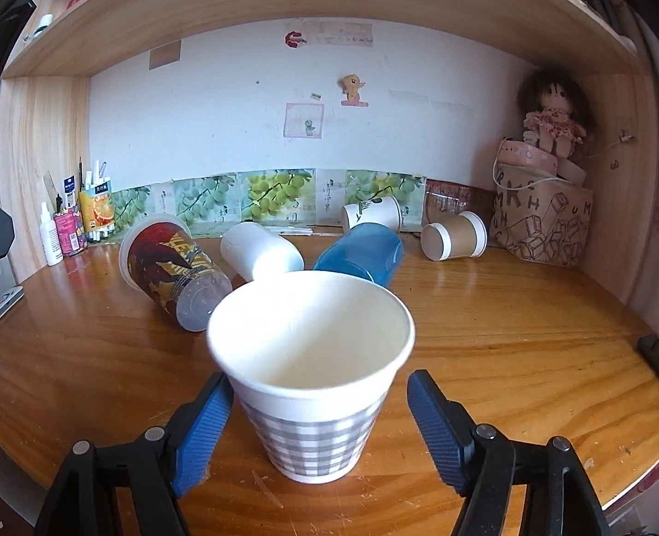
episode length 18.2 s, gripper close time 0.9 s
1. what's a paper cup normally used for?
It's normally used for holding a drink.
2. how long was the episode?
18.2 s
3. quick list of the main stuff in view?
Several cups, a wooden desk, a doll on a round box, some bottles and pens, wall stickers, and two gripper fingers.
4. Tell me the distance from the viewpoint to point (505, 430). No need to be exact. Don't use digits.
thirteen centimetres
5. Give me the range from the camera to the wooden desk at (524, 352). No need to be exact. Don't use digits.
twenty centimetres
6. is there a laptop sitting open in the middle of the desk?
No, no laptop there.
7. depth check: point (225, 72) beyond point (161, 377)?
yep
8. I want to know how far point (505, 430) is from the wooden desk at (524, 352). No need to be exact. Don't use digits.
ten centimetres
